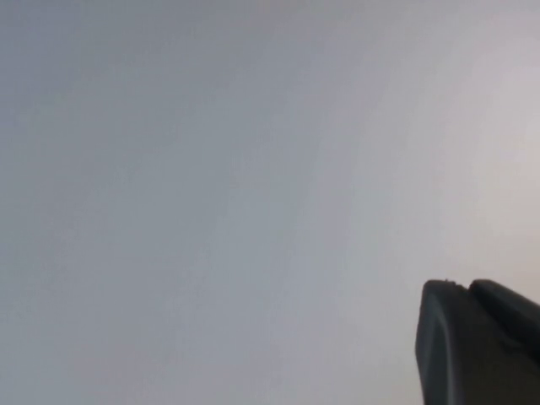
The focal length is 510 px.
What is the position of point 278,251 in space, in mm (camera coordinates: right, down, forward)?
(18, 60, 748)

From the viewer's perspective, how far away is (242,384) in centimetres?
74.3

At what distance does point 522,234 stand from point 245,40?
0.530 meters

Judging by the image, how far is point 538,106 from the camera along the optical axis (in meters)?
0.784

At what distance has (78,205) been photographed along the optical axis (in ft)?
2.207

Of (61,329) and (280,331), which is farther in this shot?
(280,331)

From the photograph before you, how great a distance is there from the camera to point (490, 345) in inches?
3.20

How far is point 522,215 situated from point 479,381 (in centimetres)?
84.1

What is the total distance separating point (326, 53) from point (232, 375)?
1.573 feet

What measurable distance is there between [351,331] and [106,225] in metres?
0.393

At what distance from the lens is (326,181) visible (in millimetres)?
755

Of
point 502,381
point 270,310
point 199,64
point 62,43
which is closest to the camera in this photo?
point 502,381

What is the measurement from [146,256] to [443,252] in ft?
1.492

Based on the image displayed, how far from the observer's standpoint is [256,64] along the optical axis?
27.52 inches

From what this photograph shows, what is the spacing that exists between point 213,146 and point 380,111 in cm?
25.6

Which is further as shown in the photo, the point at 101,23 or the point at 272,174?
the point at 272,174

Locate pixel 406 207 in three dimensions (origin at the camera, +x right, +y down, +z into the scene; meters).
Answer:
(0.215, -0.005, 0.788)

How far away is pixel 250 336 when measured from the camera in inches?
29.30

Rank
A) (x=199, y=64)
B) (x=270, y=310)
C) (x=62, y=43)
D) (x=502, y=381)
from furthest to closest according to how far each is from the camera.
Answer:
(x=270, y=310) > (x=199, y=64) > (x=62, y=43) > (x=502, y=381)

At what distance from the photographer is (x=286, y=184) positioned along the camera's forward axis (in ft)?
2.430

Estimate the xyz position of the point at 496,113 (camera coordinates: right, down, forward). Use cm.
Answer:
(35.2, -14.9, 78.8)

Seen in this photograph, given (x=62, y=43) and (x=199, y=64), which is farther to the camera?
(x=199, y=64)

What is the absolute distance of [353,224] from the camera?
77.2 centimetres
